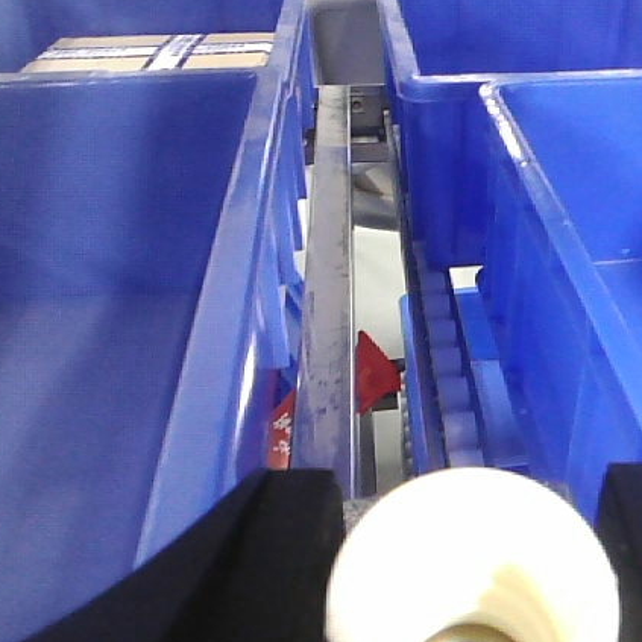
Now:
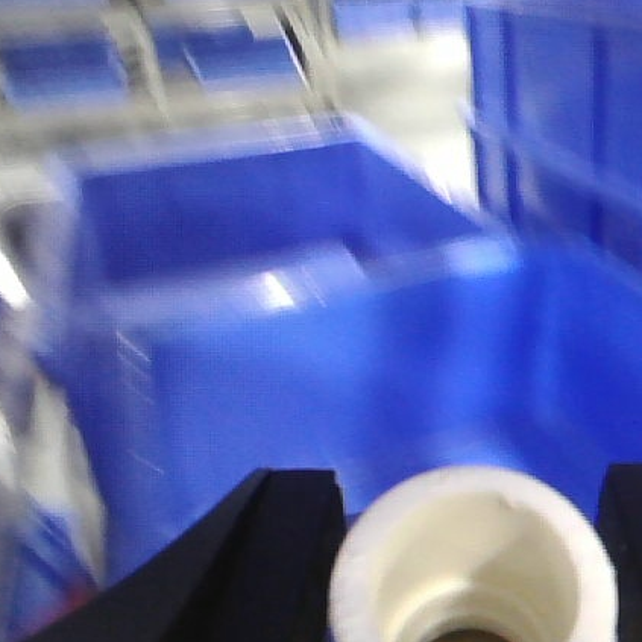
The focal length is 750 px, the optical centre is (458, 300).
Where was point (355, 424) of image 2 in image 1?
[638, 204]
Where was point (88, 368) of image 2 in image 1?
[452, 102]
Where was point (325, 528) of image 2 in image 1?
on the gripper
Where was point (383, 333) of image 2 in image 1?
out of view
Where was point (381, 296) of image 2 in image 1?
out of view
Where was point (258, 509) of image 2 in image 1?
on the gripper
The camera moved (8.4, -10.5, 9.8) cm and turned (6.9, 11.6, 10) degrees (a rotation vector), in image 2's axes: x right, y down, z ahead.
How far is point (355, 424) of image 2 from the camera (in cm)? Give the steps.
Same point in image 1: (638, 204)
Lens distortion: small
Corrected for the turn = (638, 204) rotated by (-6.9, -11.6, -10) degrees = (472, 280)
Parallax in y = 280 - 424 = -144 px
Pixels from centre = 280 - 300 = -20 px
Depth = (focal length * move down - pixels from centre * move ahead) / parallax = (750 * (-10.5) - (-20) * 9.8) / (-144) = (-7875 - (-196)) / (-144) = -7679 / (-144) = 53.3 cm
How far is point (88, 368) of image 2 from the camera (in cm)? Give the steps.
Same point in image 1: (452, 102)
Lens distortion: small
Corrected for the turn = (452, 102) rotated by (-6.9, -11.6, -10) degrees = (273, 209)
Parallax in x = 273 - 88 = 185 px
Pixels from centre = 273 - 458 = -185 px
Depth = (focal length * move right - pixels from centre * move ahead) / parallax = (750 * 8.4 - (-185) * 9.8) / 185 = (6300 - (-1813)) / 185 = 8113 / 185 = 43.9 cm
